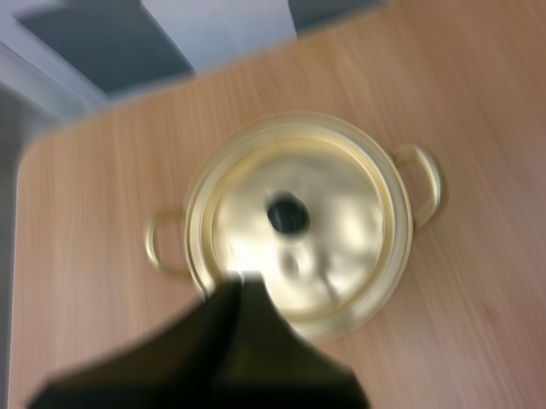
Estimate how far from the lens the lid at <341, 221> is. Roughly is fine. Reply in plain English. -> By my estimate, the lid at <341, 221> is 0.24 m from the camera.
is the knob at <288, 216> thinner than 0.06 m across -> Yes
